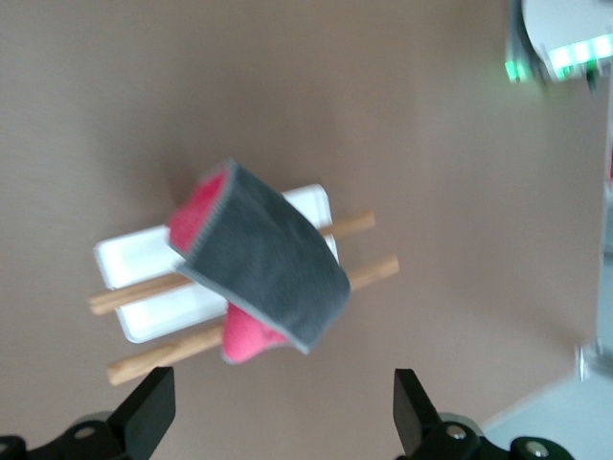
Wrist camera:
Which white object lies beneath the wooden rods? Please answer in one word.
Tray
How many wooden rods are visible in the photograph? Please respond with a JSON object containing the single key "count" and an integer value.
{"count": 2}
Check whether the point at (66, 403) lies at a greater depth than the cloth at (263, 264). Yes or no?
yes
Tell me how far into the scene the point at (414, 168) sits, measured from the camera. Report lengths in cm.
About 48.2 centimetres from the camera.
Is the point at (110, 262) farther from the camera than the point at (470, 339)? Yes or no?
no
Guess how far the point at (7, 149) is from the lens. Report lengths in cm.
The camera is 30.4 centimetres from the point at (7, 149).
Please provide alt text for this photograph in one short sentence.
A pink-and-grey towel is draped across wooden rods above a brown surface.
